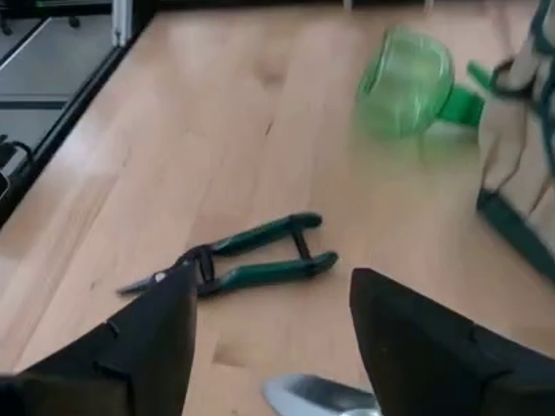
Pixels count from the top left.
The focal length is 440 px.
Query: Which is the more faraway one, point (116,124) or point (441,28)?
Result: point (441,28)
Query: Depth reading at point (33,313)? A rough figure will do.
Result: 319 millimetres
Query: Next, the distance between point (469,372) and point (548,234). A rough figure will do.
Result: 272 millimetres
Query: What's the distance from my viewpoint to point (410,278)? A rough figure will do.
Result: 321 millimetres
